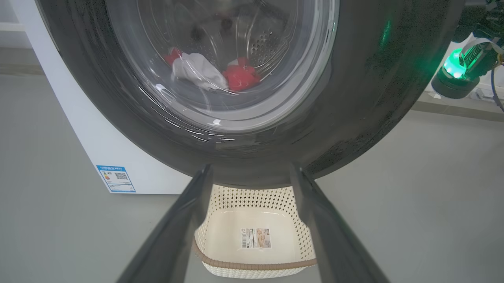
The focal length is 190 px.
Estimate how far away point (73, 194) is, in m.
0.55
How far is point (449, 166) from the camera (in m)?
0.91
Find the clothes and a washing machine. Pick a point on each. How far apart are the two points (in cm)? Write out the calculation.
Clothes: at (239, 77), depth: about 42.8 cm
Washing machine: at (90, 138), depth: about 41.1 cm
Gap in the image plane: about 35.6 cm
Depth gap = 42.8 - 41.1 = 1.7 cm
Distance = sqrt(gap in the image plane^2 + depth gap^2) = sqrt(35.6^2 + 1.7^2) = 35.6 cm
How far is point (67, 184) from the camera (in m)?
0.57
